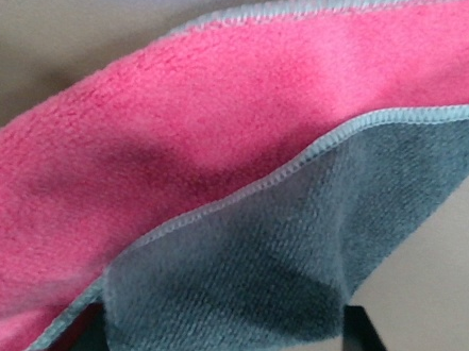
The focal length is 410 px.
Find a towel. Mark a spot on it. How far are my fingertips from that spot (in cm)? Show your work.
Where the fingertips would meet: at (230, 316), depth ≈ 16.4 cm
Towel: at (214, 188), depth ≈ 15.0 cm
Forward = object depth − fingertip depth = 15.0 − 16.4 = -1.4 cm
Right of the fingertips ≈ -0.5 cm
Down from the fingertips ≈ -5.2 cm
Straight-line distance = √(forward² + right² + down²) = √((-1.4)² + (-0.5)² + (-5.2)²) = 5.4 cm
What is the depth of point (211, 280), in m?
0.138
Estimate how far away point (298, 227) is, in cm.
13.7
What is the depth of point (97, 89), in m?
0.120
